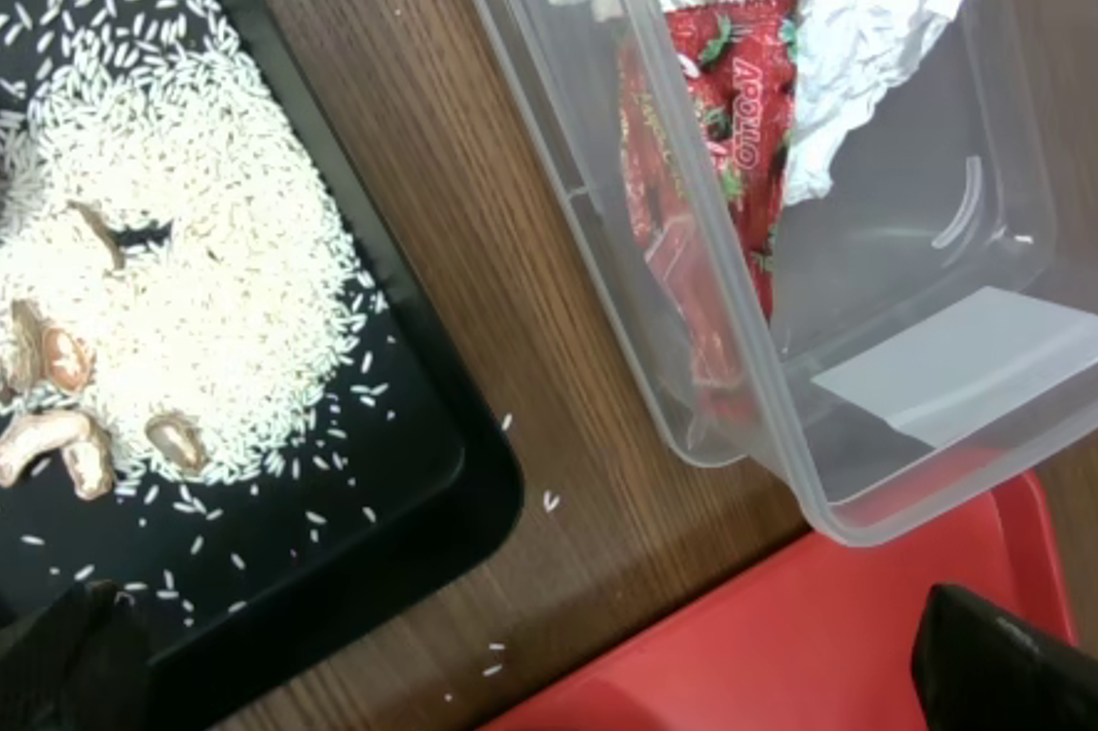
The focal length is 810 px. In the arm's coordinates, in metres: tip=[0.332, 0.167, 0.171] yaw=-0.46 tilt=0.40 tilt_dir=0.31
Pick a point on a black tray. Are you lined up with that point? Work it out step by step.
Black tray: pixel (433, 466)
Where the gripper would land: (368, 345)
Offset right in the image ≈ 0.022 m
Offset up in the image ≈ -0.044 m
Image right, in the arm's axes = (cos(yaw), sin(yaw)) = (cos(-0.46), sin(-0.46)) = (0.896, -0.444)
Image up, in the arm's axes = (-sin(yaw), cos(yaw)) = (0.444, 0.896)
Move = offset right × image right + offset up × image up = 0.022 × (0.896, -0.444) + (-0.044) × (0.444, 0.896) = (0.000, -0.049) m
New position = tip + move = (0.332, 0.167) + (0.000, -0.049) = (0.332, 0.118) m
Distance to move = √(0.000² + (-0.049)²) = 0.049 m
Lined up (within 0.02 m)? 0.049 ≥ 0.02, so no
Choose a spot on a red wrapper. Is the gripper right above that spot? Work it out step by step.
Red wrapper: pixel (731, 36)
Where the gripper would land: (368, 345)
Offset right in the image ≈ 0.110 m
Offset up in the image ≈ 0.099 m
Image right, in the arm's axes = (cos(yaw), sin(yaw)) = (cos(-0.46), sin(-0.46)) = (0.896, -0.444)
Image up, in the arm's axes = (-sin(yaw), cos(yaw)) = (0.444, 0.896)
Move = offset right × image right + offset up × image up = 0.110 × (0.896, -0.444) + 0.099 × (0.444, 0.896) = (0.143, 0.040) m
New position = tip + move = (0.332, 0.167) + (0.143, 0.040) = (0.475, 0.207) m
Distance to move = √(0.143² + 0.040²) = 0.148 m
Lined up (within 0.02 m)? 0.148 ≥ 0.02, so no
